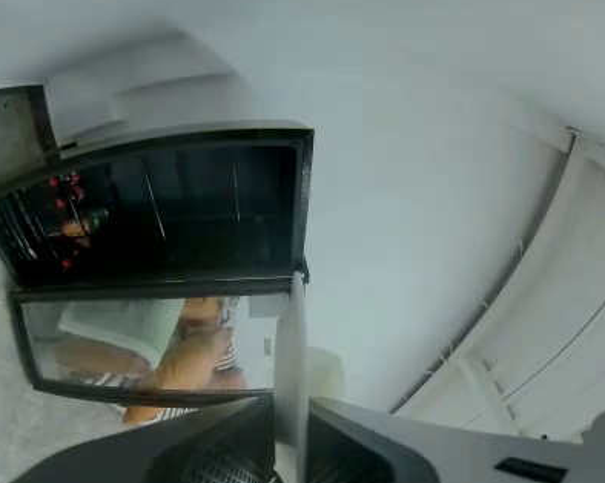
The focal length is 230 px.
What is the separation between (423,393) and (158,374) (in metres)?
2.83

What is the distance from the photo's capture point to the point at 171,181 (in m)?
0.71

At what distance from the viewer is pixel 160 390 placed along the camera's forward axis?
51.6 centimetres

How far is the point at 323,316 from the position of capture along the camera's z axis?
1.36 m

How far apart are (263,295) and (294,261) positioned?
11.9 centimetres

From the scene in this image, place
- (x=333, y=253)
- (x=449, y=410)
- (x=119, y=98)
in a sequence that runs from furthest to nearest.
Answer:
1. (x=449, y=410)
2. (x=333, y=253)
3. (x=119, y=98)

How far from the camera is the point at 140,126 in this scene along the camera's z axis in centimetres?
71.9

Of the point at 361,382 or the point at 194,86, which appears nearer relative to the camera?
the point at 194,86

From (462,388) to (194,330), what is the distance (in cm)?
251.6

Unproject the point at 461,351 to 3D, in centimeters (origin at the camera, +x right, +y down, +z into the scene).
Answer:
(149.3, 95.7, 176.2)

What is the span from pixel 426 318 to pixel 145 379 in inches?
69.06

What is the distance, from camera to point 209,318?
0.97 m

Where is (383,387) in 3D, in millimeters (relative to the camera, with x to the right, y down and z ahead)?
(895, 1528, 2110)

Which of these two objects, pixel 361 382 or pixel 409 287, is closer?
pixel 409 287

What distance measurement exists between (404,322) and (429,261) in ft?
1.76

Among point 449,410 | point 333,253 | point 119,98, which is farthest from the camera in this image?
point 449,410

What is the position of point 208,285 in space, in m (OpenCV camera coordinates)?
(-0.239, 0.108, 0.550)

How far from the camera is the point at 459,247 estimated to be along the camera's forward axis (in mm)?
1266

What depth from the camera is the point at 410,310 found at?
1479 millimetres

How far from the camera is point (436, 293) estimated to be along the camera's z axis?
4.721 ft

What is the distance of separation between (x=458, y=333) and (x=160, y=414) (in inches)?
90.84

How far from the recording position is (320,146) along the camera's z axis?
88.8 cm
